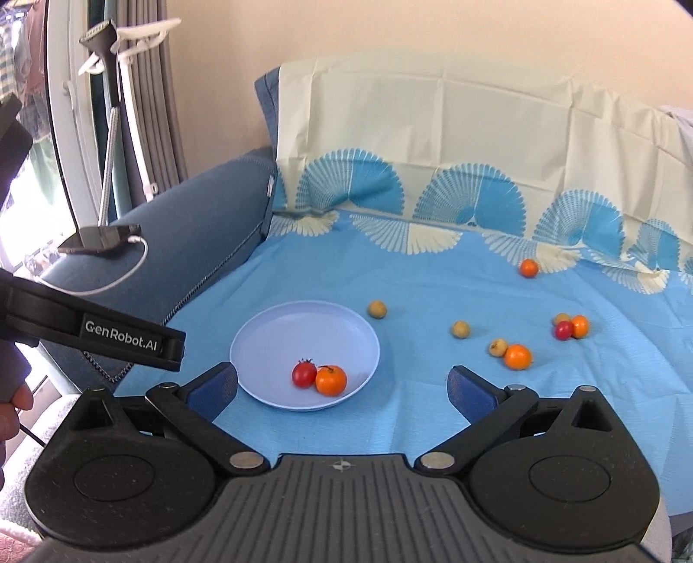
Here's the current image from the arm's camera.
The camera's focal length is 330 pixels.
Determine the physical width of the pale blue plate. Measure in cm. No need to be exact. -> 19 cm
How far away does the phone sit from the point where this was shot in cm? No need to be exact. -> 38 cm
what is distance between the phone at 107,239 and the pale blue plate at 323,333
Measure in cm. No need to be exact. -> 35 cm
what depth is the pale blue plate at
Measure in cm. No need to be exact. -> 46 cm
